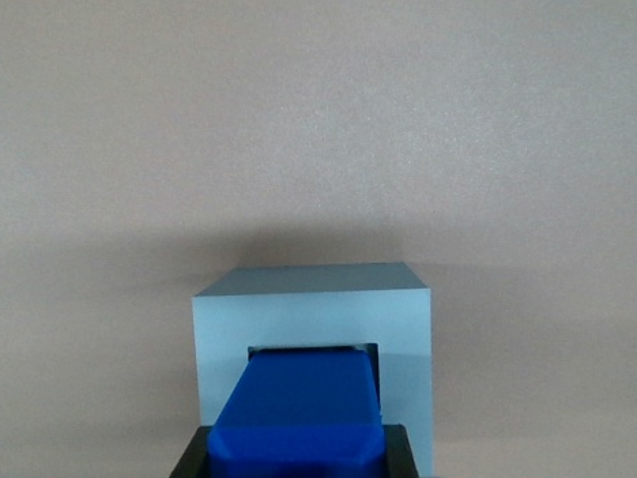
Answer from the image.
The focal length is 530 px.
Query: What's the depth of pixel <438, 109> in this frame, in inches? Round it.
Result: 10
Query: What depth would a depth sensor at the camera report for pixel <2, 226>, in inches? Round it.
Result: 11
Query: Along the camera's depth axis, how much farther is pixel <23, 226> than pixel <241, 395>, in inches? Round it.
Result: 5
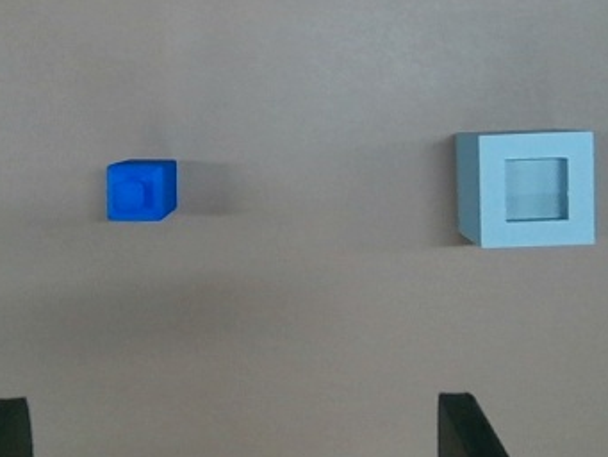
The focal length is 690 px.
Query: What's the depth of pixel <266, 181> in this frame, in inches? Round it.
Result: 24
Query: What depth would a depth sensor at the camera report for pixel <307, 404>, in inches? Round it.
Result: 26
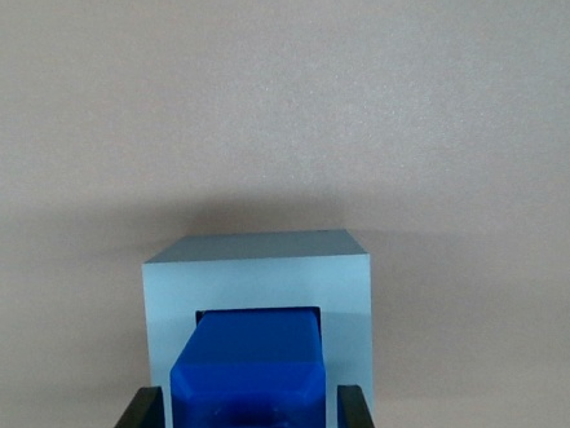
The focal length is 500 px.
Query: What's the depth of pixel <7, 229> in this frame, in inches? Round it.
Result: 11
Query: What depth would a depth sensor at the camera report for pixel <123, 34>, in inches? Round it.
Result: 10
